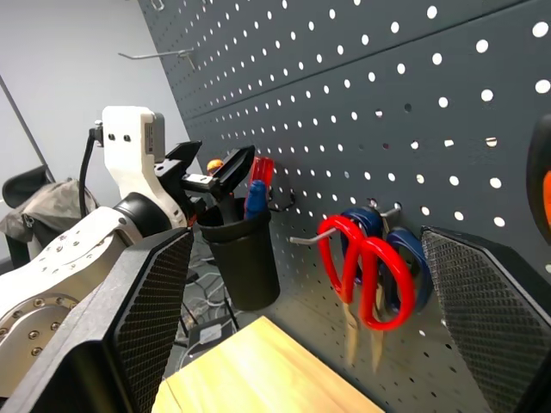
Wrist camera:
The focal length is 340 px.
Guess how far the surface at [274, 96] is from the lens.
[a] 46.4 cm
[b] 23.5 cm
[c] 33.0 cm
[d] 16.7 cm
[c] 33.0 cm
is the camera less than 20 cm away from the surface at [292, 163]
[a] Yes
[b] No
[b] No
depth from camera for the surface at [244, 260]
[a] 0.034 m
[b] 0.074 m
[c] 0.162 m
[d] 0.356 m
[d] 0.356 m
